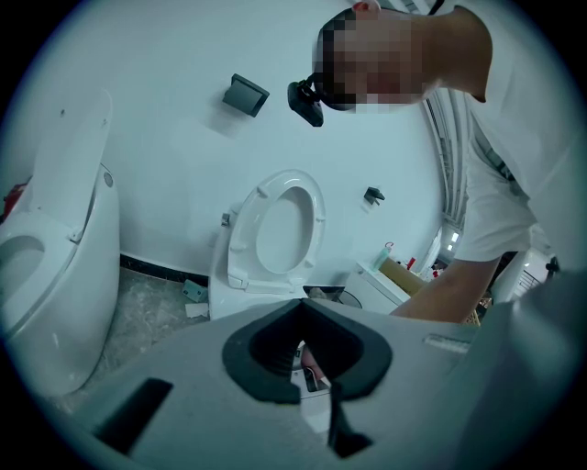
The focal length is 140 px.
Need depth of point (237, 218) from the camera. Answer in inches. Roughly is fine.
Looking through the camera, point (237, 218) is about 15 in away.
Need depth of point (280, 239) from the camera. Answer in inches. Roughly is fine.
Looking through the camera, point (280, 239) is about 21 in away.
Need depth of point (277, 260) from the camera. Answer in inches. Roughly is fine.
Looking through the camera, point (277, 260) is about 20 in away.
